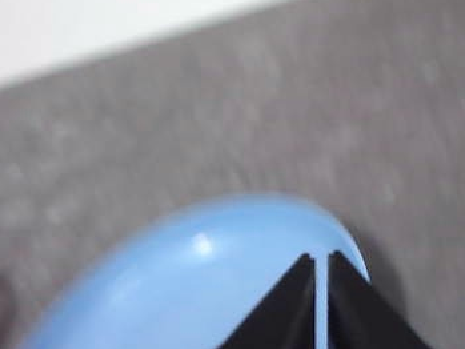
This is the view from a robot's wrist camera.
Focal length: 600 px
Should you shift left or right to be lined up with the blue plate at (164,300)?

Left, as far as I can tell.

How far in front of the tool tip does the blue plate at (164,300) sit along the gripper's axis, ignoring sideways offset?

17.1 centimeters ahead.

